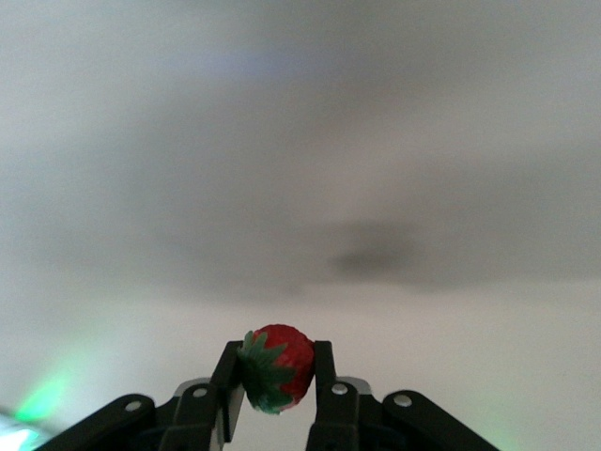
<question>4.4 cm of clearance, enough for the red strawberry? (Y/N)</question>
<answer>Y.</answer>
